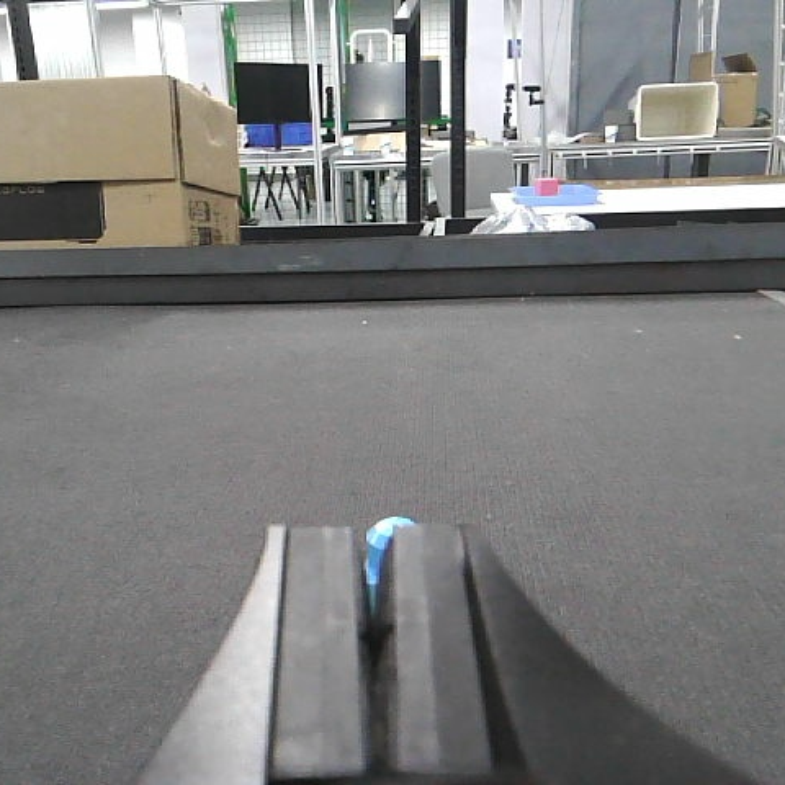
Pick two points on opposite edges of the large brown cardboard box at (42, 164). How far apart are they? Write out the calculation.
Physical size ~ 20.5 cm
Opposite edges: (41, 82), (44, 247)
Size in the image = sqrt((44 - 41)**2 + (247 - 82)**2) = 165 px
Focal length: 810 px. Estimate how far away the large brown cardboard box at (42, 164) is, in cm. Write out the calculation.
Distance = focal length * physical size / size in the image = 810 * 20.5 / 165 = 100.6 cm
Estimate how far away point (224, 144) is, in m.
1.171
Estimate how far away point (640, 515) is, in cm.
46.7
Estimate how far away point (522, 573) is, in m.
0.414
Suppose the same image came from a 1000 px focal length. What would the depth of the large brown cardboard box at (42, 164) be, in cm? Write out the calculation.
Distance = focal length * physical size / size in the image = 1000 * 20.5 / 165 = 124.2 cm
